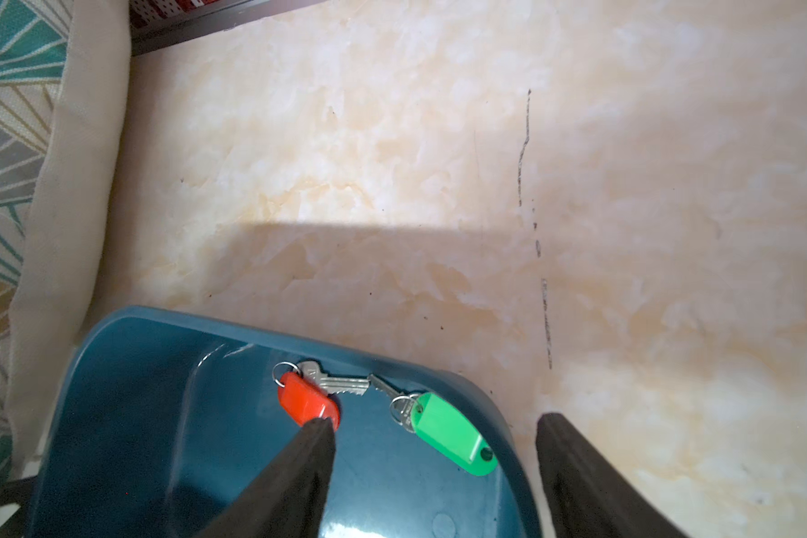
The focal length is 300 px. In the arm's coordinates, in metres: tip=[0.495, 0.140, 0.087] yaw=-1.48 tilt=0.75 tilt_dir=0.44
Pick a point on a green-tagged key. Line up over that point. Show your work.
Green-tagged key: at (424, 413)
Going straight down, the gripper lands at: (473, 401)
Error right in the image: about -0.026 m
Error up in the image: about -0.007 m
Image right, in the arm's axes = (cos(yaw), sin(yaw)) = (cos(-1.48), sin(-1.48)) = (0.091, -0.996)
Image up, in the arm's axes = (-sin(yaw), cos(yaw)) = (0.996, 0.091)
Move = error right * image right + error up * image up = -0.026 * (0.091, -0.996) + (-0.007) * (0.996, 0.091) = (-0.009, 0.025) m
Goal = tip + move = (0.495, 0.140) + (-0.009, 0.025) = (0.486, 0.165) m
Length of the move = sqrt((-0.009)^2 + 0.025^2) = 0.027 m
Already lined up (within 0.02 m)? 0.027 >= 0.02, so no
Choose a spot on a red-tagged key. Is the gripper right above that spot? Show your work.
Red-tagged key: at (303, 400)
Going straight down, the gripper lands at: (473, 401)
Error right in the image: about -0.102 m
Error up in the image: about -0.005 m
Image right, in the arm's axes = (cos(yaw), sin(yaw)) = (cos(-1.48), sin(-1.48)) = (0.091, -0.996)
Image up, in the arm's axes = (-sin(yaw), cos(yaw)) = (0.996, 0.091)
Move = error right * image right + error up * image up = -0.102 * (0.091, -0.996) + (-0.005) * (0.996, 0.091) = (-0.014, 0.101) m
Goal = tip + move = (0.495, 0.140) + (-0.014, 0.101) = (0.481, 0.241) m
Length of the move = sqrt((-0.014)^2 + 0.101^2) = 0.102 m
Lined up (within 0.02 m)? 0.102 >= 0.02, so no
